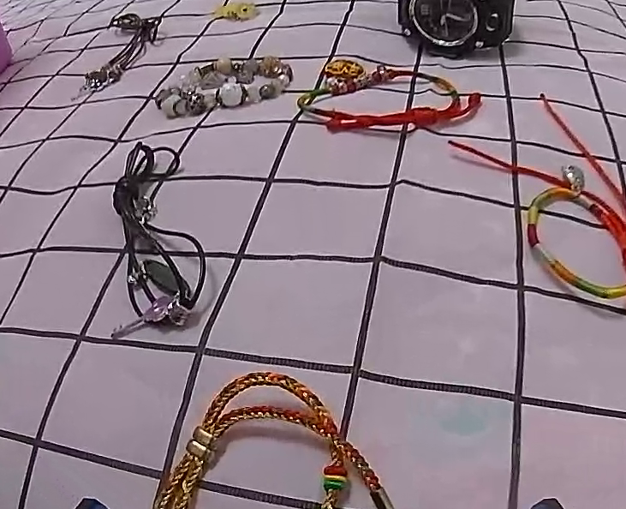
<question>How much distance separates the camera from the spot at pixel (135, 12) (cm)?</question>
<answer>37.8 centimetres.</answer>
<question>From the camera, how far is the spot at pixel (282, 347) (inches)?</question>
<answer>6.0 inches.</answer>
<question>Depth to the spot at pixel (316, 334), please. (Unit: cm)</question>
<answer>15.4 centimetres.</answer>
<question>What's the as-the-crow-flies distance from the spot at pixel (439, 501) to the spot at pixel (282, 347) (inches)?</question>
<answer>2.5 inches.</answer>
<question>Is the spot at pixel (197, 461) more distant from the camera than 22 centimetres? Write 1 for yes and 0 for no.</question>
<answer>0</answer>
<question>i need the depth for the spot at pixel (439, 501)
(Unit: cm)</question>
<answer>11.9 centimetres.</answer>
